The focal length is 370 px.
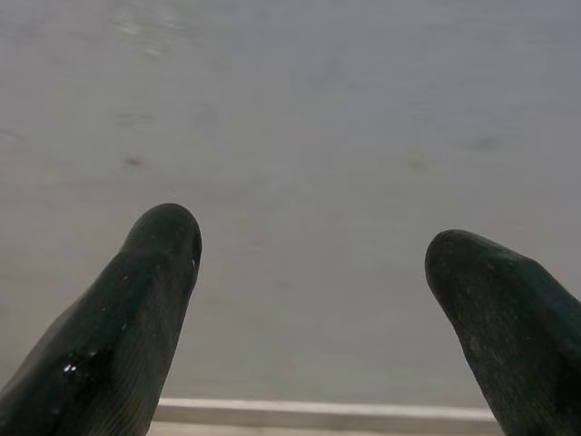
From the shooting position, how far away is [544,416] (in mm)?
62

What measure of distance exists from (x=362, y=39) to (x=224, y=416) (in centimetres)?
79.2

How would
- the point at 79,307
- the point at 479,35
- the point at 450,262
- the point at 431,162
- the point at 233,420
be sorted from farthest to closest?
the point at 233,420
the point at 431,162
the point at 479,35
the point at 450,262
the point at 79,307

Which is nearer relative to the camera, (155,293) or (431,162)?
(155,293)

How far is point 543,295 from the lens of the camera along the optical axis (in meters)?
0.066

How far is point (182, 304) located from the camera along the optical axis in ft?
0.279

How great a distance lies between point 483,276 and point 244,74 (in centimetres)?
35.6

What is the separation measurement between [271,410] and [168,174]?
0.584 m

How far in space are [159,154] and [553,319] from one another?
1.450 feet

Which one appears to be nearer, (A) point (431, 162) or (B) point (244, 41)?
(B) point (244, 41)

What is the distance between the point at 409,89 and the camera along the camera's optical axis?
38.5 cm

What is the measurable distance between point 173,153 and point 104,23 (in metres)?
0.146

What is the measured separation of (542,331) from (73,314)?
0.255 feet

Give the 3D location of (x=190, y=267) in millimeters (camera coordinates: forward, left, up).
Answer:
(91, 26, -12)

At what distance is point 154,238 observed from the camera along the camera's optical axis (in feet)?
0.268

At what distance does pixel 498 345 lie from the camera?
0.235 feet

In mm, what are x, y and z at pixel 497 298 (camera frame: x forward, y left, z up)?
(72, -40, -16)

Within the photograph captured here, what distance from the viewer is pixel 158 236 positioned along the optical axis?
0.083 m

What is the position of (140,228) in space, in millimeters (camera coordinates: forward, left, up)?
(88, 37, -3)

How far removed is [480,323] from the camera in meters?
0.077

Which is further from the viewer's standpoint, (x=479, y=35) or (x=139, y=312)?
(x=479, y=35)

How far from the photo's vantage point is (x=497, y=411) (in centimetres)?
7.4

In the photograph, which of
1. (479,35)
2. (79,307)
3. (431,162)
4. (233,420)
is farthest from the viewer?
(233,420)
